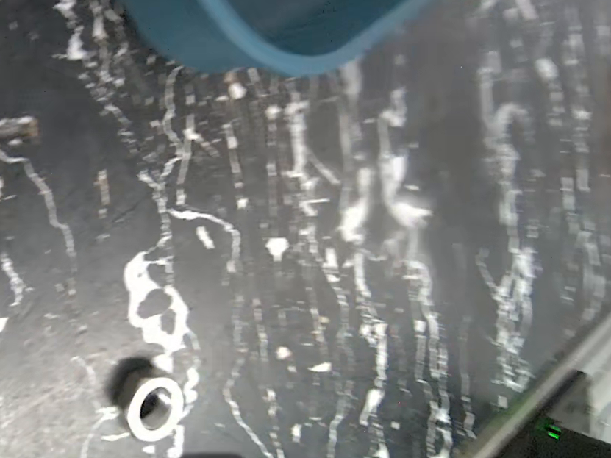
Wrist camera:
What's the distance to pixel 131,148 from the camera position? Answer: Estimated at 18.7cm.
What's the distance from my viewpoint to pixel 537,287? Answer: Maybe 45.3cm.
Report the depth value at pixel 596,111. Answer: Roughly 52.0cm from the viewpoint.
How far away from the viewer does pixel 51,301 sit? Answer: About 16.7cm.
